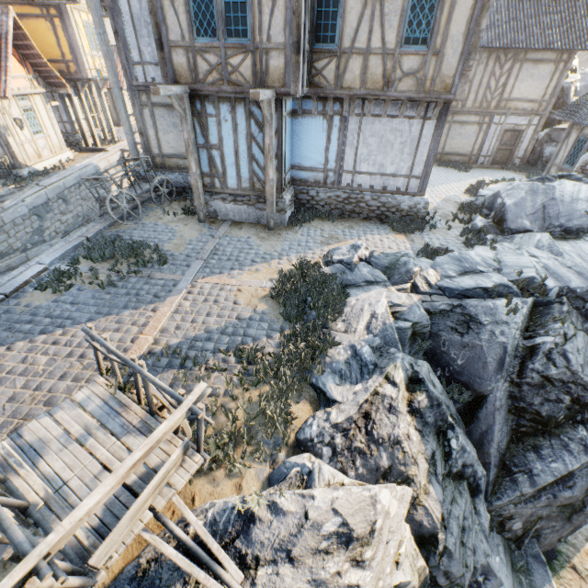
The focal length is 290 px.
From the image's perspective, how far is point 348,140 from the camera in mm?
10156

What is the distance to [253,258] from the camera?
29.0 feet

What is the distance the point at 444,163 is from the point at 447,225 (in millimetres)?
10652

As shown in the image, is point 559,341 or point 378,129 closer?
point 559,341

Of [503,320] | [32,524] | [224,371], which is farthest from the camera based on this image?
[503,320]

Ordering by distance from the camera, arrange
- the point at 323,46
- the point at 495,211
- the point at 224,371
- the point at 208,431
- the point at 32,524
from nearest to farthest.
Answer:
the point at 32,524 → the point at 208,431 → the point at 224,371 → the point at 323,46 → the point at 495,211

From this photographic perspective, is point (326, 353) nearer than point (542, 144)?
Yes

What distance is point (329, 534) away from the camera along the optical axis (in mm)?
3160

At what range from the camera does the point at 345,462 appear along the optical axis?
4266 mm

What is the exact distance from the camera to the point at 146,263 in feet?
27.5

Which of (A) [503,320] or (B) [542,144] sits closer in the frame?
(A) [503,320]

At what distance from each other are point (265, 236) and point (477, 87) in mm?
16185

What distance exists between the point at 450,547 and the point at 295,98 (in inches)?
465

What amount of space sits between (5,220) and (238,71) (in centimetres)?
1029

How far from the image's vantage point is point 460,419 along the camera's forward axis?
677 centimetres

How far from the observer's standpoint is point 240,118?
8984mm

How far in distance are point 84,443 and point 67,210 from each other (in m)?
15.2

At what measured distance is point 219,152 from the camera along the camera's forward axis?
970 centimetres

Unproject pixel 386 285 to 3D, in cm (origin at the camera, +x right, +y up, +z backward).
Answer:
(237, 22, -755)

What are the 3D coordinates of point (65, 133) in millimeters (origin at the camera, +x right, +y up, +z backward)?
(-14391, 10105, -18531)

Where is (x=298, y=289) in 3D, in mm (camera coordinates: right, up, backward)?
(98, 98, -6992)

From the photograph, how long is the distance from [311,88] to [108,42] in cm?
770

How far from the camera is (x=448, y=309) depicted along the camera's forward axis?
23.5ft
